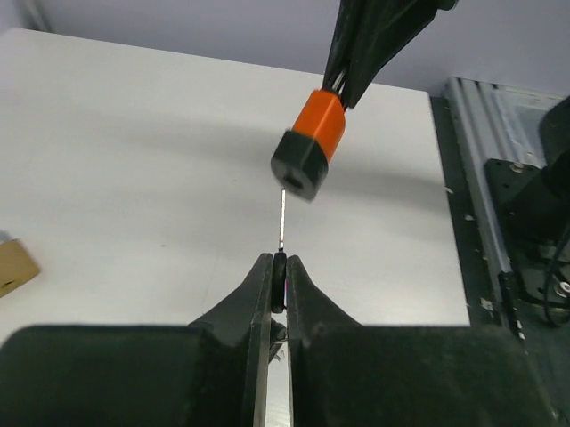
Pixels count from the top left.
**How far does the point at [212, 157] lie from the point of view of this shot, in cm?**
41.8 centimeters

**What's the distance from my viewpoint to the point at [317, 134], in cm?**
15.6 centimeters

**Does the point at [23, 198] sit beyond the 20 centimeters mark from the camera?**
Yes

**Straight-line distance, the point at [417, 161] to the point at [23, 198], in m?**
0.455 meters

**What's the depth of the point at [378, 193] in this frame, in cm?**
40.4 centimeters

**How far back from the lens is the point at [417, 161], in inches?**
17.5 inches

